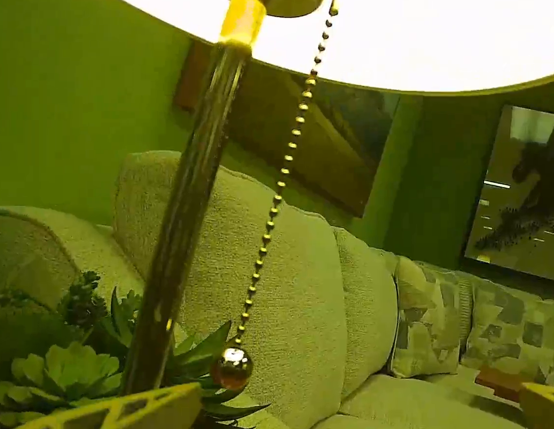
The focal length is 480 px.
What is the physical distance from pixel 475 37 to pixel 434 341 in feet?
5.562

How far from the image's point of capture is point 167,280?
0.148 metres

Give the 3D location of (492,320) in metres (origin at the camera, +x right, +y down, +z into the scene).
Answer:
(0.965, 0.474, 2.007)

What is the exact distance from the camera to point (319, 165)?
1626 mm

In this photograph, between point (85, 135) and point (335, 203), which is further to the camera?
point (335, 203)

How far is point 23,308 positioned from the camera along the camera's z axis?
0.410 m

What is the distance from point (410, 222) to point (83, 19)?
7.565 feet

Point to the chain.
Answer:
(283, 175)

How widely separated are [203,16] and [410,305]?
63.68 inches

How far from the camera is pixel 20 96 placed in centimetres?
69.3

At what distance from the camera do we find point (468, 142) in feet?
8.950

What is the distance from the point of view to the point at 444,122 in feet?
9.214

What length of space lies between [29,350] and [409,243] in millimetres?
2620

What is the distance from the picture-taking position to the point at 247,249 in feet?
2.316

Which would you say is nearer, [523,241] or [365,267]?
[365,267]

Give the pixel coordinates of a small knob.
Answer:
(232,369)

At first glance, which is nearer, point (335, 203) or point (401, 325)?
point (401, 325)

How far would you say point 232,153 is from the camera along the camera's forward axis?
115.6cm

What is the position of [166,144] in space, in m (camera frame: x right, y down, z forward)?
(-0.219, -0.139, 0.980)
